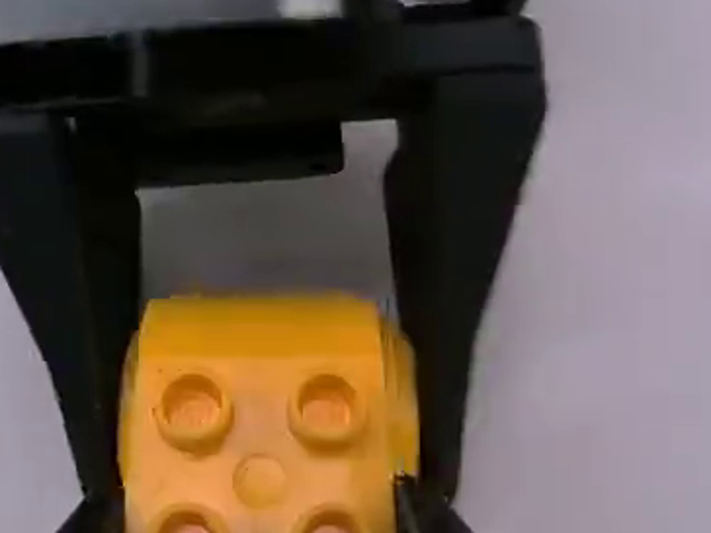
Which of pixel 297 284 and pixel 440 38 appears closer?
pixel 440 38

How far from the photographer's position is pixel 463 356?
0.14m

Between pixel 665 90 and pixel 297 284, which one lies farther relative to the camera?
pixel 665 90

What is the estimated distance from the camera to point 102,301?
130mm

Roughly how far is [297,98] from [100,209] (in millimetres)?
40

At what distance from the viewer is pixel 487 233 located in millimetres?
131

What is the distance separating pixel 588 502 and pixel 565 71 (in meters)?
0.13

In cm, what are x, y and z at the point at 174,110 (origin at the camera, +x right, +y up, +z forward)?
(-3.1, 2.6, 12.7)

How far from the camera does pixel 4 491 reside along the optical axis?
0.16 metres

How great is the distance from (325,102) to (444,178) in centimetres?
2.4

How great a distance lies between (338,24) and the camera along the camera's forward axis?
124mm

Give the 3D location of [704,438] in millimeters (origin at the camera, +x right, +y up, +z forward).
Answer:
(76, -38, 178)

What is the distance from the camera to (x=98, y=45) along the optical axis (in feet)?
0.40

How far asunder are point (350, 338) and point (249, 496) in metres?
0.03

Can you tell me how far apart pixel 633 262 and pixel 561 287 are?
2.1cm

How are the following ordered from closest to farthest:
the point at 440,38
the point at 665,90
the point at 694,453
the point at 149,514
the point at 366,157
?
the point at 149,514 → the point at 440,38 → the point at 694,453 → the point at 366,157 → the point at 665,90

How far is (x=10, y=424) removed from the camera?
16.7cm

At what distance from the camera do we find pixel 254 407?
9.6 cm

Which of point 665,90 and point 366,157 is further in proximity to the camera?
point 665,90

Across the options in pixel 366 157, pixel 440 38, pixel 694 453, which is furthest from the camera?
pixel 366 157

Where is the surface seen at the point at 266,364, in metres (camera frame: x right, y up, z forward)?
(-0.012, -0.013, 0.099)

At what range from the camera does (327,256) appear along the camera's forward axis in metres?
0.20

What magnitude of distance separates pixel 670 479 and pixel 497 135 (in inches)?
3.61
